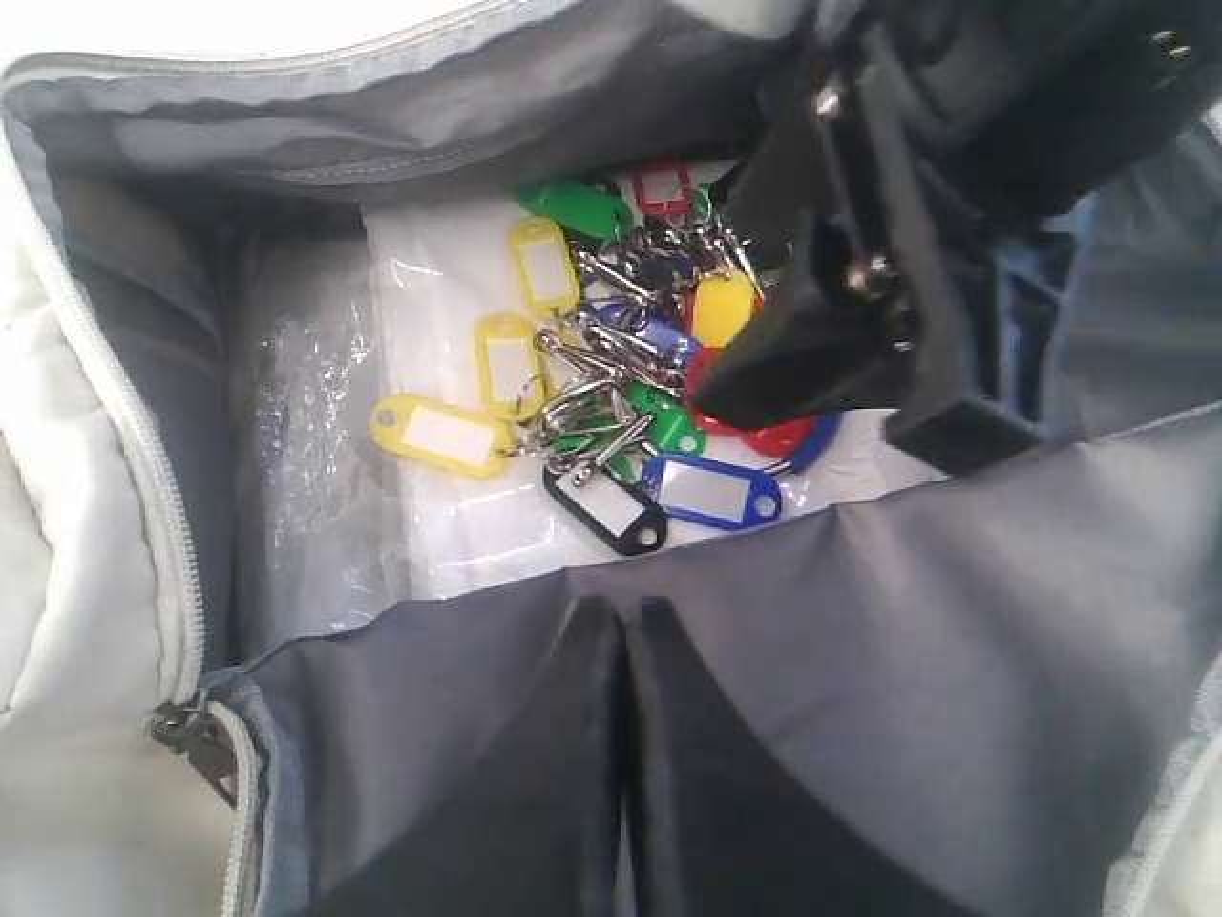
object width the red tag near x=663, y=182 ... 0.02 metres
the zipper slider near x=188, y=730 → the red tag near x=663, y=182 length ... 0.27 metres
